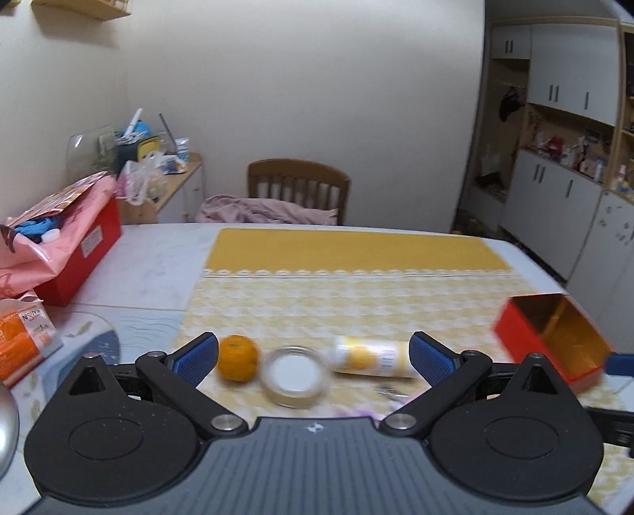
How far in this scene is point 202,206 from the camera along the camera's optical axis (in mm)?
1028

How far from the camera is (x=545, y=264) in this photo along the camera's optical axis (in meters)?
1.968

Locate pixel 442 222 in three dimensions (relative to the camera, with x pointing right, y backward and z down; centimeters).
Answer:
(69.6, -151.7, -22.8)

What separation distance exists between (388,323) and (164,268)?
0.410 metres

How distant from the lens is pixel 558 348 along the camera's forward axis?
0.404 m

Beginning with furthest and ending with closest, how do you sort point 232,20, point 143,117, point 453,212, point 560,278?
1. point 560,278
2. point 453,212
3. point 143,117
4. point 232,20

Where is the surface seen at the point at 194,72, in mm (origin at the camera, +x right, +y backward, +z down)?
(-499, -971, -794)

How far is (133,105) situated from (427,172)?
4.660ft

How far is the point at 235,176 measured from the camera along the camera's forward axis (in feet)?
4.090

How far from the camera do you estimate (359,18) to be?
93.6 cm

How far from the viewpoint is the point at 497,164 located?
2.689 m

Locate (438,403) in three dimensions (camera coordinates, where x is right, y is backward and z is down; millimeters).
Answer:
(32, -65, 36)

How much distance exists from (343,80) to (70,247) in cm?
117.4

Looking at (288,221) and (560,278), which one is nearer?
(288,221)

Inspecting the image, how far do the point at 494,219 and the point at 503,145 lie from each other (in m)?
0.861

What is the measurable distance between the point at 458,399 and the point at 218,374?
0.322 metres

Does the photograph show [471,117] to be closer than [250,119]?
No

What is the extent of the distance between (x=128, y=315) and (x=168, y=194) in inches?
19.71

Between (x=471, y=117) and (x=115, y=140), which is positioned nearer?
(x=115, y=140)

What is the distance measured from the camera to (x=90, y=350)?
0.324 m

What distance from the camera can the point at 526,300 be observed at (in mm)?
411

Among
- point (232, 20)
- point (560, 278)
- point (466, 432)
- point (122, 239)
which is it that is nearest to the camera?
point (466, 432)

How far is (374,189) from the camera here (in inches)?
53.94
